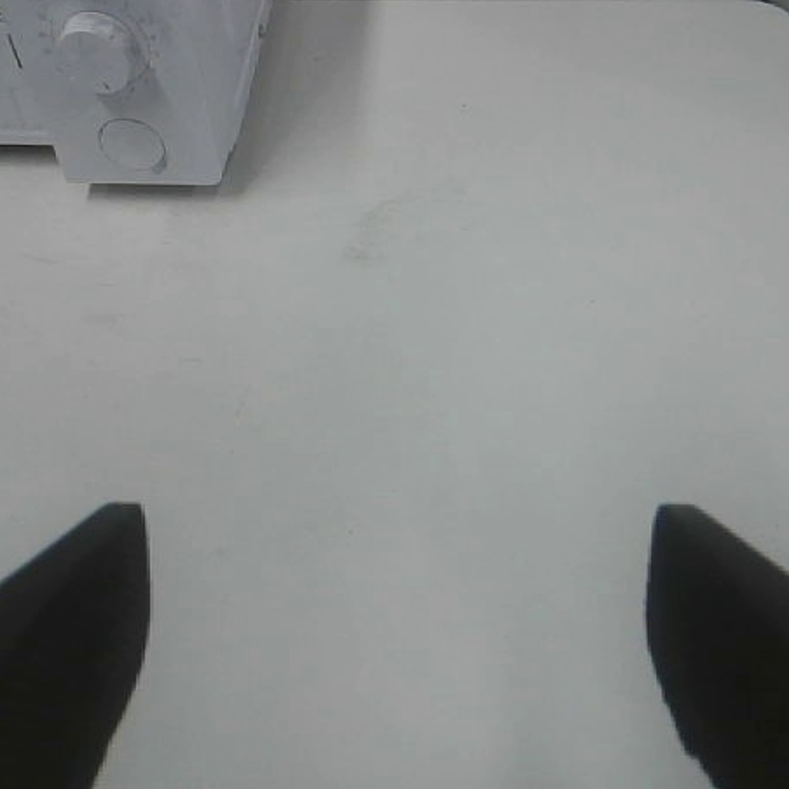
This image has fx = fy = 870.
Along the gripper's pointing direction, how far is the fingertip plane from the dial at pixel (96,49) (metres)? 0.354 m.
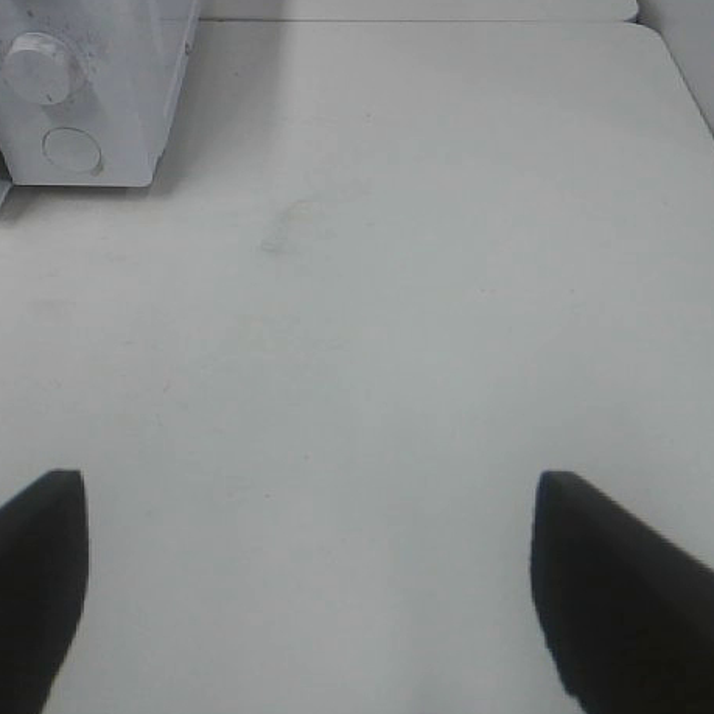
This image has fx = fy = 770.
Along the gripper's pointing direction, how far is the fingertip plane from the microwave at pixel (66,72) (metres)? 0.358 m.
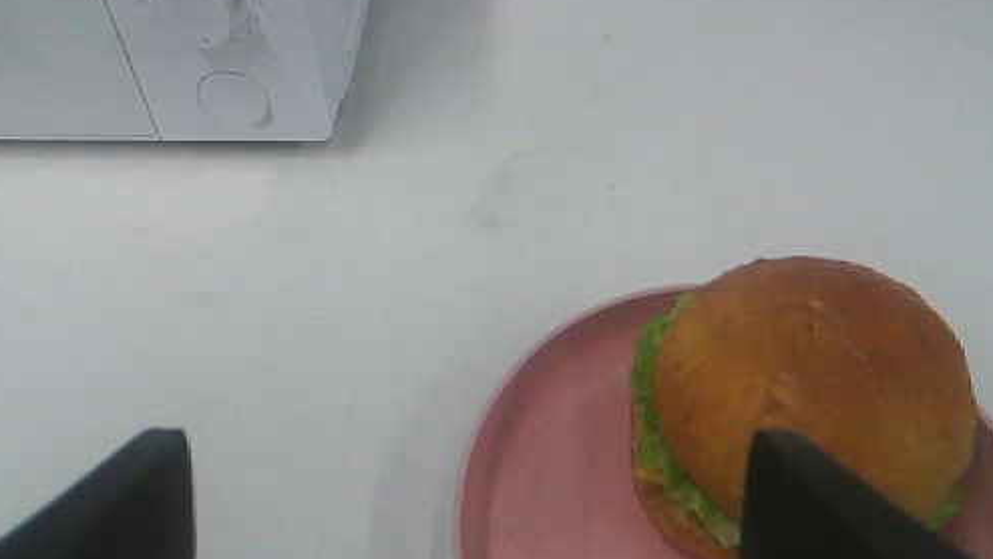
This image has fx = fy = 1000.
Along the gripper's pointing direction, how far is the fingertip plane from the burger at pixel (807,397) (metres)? 0.177 m.
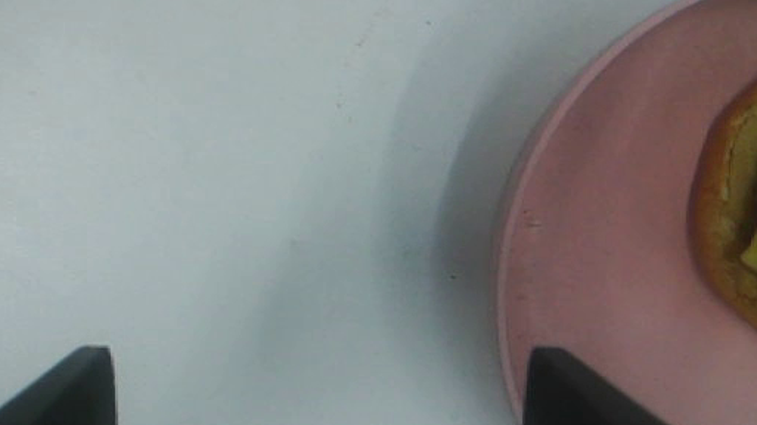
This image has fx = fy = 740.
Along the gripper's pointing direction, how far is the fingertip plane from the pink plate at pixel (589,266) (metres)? 0.130 m.
